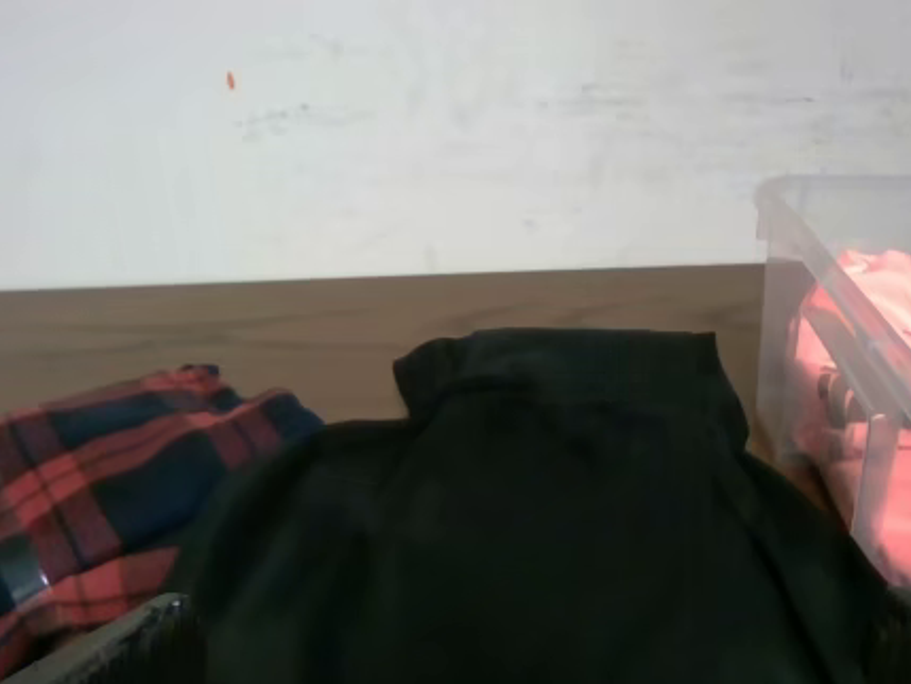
Q1. How far does the plaid cloth @ (7, 521) sit from the gripper fingertips?
A1. about 28.1 centimeters

Q2. How far ahead, along the approach direction, is the black garment @ (510, 580) from the gripper fingers?
A2. about 12.4 centimeters

